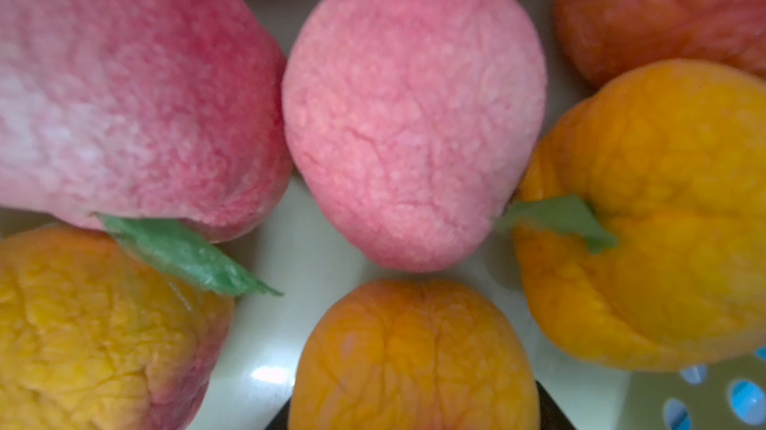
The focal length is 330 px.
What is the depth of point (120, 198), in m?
0.061
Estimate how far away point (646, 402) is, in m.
0.104
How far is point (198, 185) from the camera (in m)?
0.066
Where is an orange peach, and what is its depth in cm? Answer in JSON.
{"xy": [409, 382], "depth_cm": 6.2}
